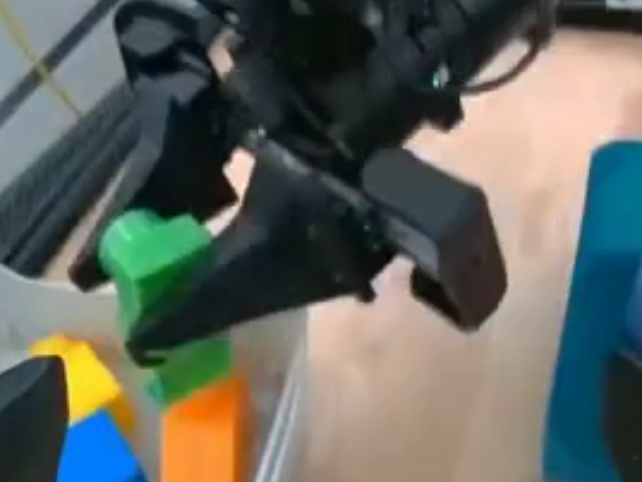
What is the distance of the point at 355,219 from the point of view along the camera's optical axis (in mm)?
243

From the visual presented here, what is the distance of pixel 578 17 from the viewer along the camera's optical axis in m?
0.572

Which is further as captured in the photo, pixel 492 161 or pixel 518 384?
pixel 492 161

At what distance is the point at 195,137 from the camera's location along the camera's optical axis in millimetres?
284

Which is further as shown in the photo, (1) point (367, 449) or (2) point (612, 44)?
(2) point (612, 44)

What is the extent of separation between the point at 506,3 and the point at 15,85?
2225 mm

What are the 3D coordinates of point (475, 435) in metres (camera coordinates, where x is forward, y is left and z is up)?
(0.354, -0.068, -0.087)

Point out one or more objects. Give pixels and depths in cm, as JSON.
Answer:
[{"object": "green brick", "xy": [154, 260], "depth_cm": 25.4}]

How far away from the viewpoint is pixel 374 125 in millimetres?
250

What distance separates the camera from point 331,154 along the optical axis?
246 mm

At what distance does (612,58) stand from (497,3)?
1.054 feet

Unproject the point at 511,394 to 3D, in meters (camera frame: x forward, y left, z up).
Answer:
(0.368, -0.087, -0.071)

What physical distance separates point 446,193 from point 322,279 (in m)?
0.059

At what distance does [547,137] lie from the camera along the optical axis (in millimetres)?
494

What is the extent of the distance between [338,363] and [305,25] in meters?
0.196

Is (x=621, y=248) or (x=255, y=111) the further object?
(x=621, y=248)

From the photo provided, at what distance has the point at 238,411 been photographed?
328 millimetres

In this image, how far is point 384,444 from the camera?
35.4 cm
